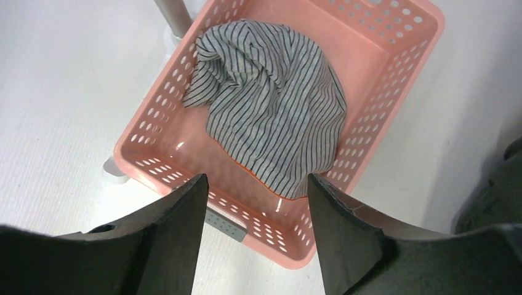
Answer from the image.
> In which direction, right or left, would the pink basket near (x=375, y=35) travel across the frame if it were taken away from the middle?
Right.
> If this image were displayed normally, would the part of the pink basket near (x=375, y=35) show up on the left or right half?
Right.
